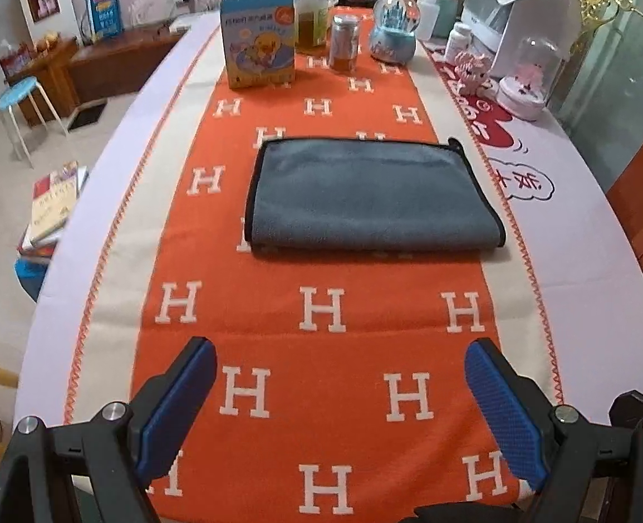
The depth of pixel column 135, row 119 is 20 in.
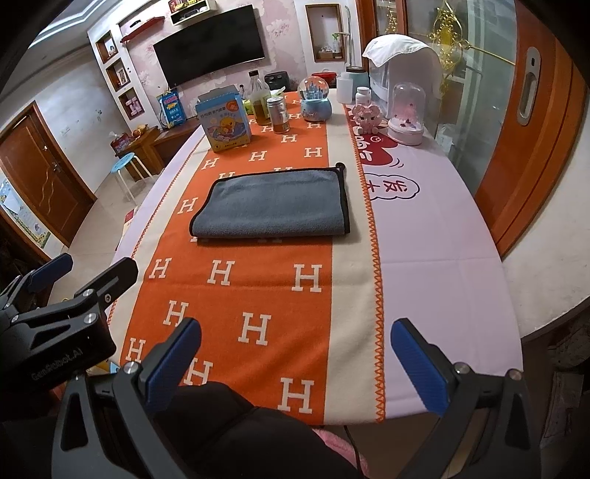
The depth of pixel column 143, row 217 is 20 in.
